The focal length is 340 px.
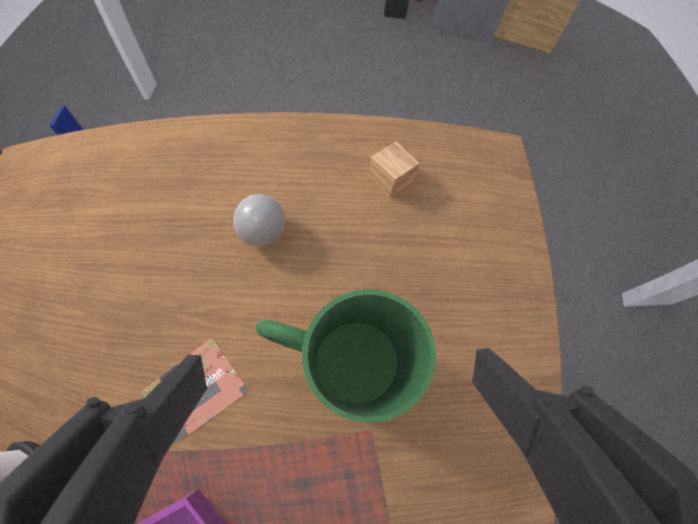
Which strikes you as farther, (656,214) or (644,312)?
(656,214)

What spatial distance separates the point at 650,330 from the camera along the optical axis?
124.5 cm

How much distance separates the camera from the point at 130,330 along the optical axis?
259mm

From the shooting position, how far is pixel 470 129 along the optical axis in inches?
13.90

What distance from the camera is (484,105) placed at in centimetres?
163.3

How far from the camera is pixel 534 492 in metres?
0.226

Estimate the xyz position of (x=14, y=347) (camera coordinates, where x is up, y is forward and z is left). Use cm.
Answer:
(-9.5, 23.8, 37.2)

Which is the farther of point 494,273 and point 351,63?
point 351,63

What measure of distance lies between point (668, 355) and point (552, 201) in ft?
3.603

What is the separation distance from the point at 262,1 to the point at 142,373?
8.748ft

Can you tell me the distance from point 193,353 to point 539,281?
323 mm

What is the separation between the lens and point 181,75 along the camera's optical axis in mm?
1624

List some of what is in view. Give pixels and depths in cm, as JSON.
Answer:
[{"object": "card", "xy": [218, 386], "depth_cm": 24.9}, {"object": "mug", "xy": [363, 354], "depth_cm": 26.2}, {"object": "ball", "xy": [259, 219], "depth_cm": 25.5}, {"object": "block", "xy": [393, 168], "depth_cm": 28.9}]

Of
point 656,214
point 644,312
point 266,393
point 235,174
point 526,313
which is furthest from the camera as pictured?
point 656,214

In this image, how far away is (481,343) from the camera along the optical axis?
273 mm

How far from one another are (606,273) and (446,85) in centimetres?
130.7

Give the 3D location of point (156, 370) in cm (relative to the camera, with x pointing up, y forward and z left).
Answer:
(-9.3, 25.0, 16.6)

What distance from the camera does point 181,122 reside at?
33.9 cm
